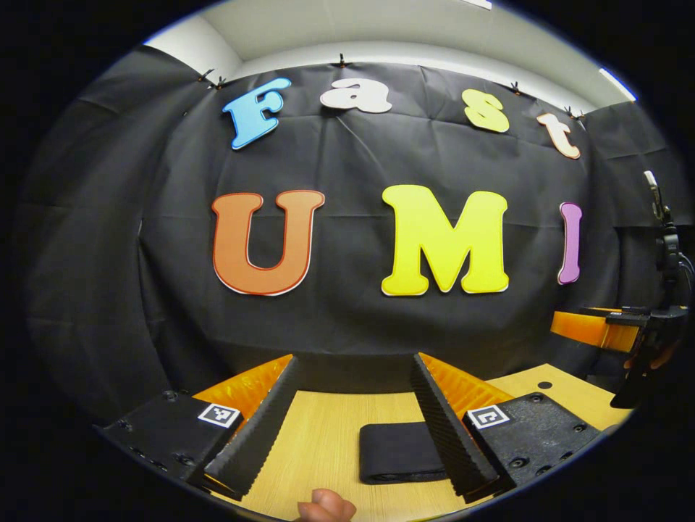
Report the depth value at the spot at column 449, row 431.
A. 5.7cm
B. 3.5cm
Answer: A
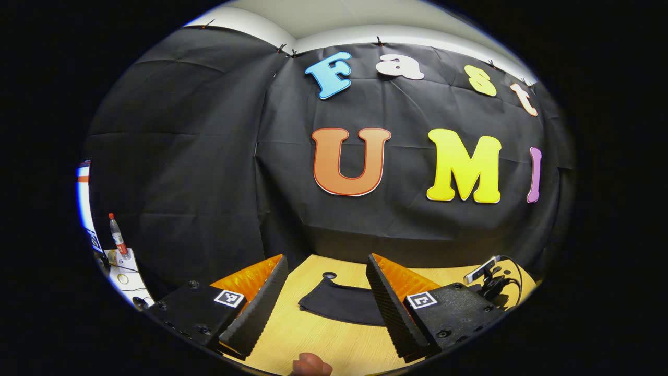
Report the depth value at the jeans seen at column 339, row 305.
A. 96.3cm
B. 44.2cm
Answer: B
